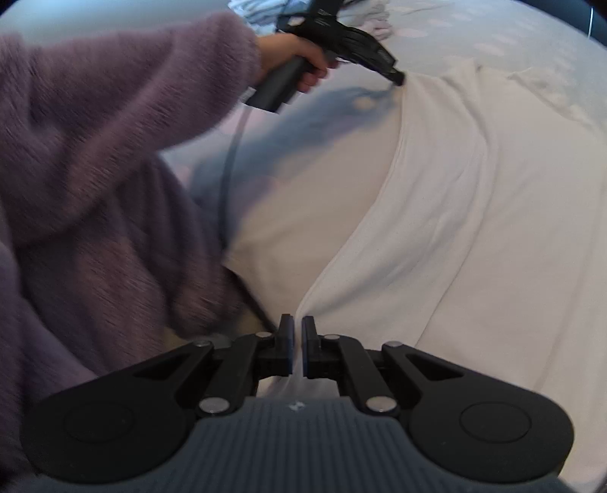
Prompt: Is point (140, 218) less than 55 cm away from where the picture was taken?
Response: yes

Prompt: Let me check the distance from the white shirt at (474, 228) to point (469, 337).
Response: 10.7 cm

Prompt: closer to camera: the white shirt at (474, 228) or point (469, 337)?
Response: point (469, 337)

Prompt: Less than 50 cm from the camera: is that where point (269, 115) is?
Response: yes

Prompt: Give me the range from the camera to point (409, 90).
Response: 35.3 cm

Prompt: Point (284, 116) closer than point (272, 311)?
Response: no

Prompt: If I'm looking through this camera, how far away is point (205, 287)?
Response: 28.9 cm

